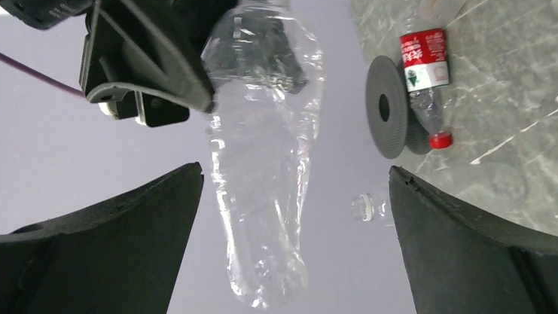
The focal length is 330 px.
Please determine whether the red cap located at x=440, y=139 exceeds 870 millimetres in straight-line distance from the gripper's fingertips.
No

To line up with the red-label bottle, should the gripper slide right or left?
right

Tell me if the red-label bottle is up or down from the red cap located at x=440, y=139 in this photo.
up

